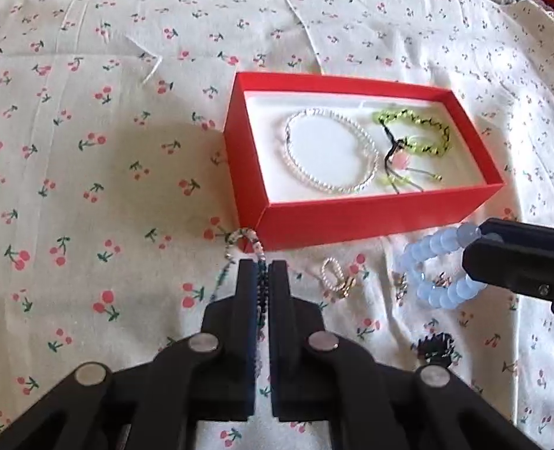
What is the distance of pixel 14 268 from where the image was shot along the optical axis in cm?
16.6

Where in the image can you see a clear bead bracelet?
(329, 157)

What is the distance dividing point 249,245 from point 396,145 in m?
0.11

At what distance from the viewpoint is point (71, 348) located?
0.16 metres

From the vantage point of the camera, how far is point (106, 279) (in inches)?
7.00

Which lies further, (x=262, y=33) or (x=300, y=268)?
(x=262, y=33)

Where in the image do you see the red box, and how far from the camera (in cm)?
(364,217), 19.9 cm

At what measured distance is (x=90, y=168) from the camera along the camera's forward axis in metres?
0.20

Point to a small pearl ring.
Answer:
[335, 272]

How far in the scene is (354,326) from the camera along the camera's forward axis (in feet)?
0.69

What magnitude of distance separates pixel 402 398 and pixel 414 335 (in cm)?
16.4

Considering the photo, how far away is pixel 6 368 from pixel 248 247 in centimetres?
15.6

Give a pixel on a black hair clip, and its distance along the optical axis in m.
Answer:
(434, 348), 0.213 m

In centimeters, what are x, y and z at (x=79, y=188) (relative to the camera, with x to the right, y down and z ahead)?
(-11.8, -1.9, 19.4)

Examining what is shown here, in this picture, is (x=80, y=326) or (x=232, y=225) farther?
(x=232, y=225)

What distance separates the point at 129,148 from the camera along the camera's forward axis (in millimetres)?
211

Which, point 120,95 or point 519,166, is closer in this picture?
point 120,95

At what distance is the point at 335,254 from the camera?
22.7cm

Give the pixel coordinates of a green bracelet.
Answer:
(416, 131)

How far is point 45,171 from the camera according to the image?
0.632ft

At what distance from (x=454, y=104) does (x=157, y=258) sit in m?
0.24

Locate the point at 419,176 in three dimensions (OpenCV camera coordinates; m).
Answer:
(0.095, -0.031, 0.228)
